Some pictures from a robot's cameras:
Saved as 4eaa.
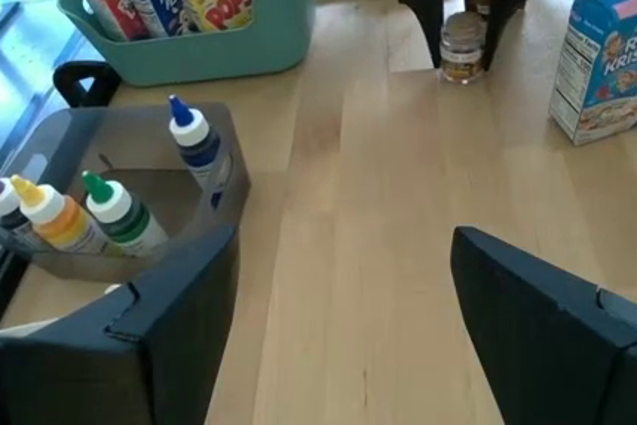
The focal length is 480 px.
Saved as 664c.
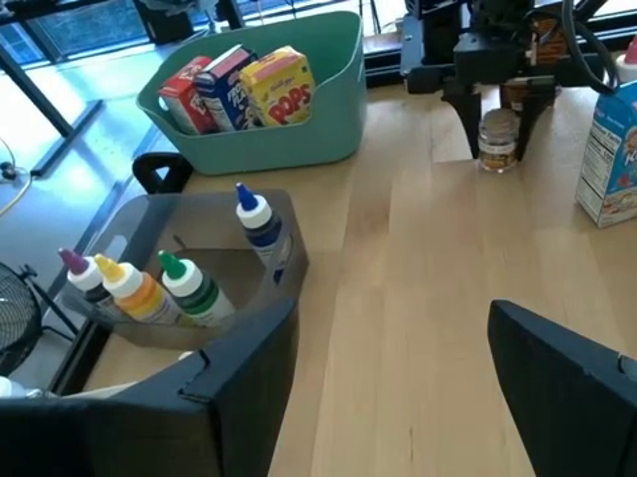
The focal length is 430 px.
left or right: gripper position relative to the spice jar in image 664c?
Left

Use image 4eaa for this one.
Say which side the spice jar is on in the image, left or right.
Right

